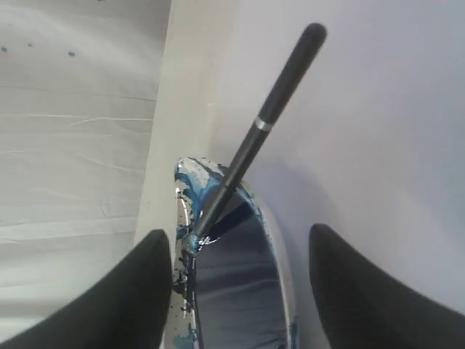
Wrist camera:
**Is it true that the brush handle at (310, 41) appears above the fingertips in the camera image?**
Yes.

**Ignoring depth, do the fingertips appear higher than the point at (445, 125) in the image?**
No.

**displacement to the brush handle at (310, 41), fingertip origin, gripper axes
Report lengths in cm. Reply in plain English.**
To get to the brush handle: 2.7 centimetres to the right, 6.8 centimetres up and 3.4 centimetres forward.

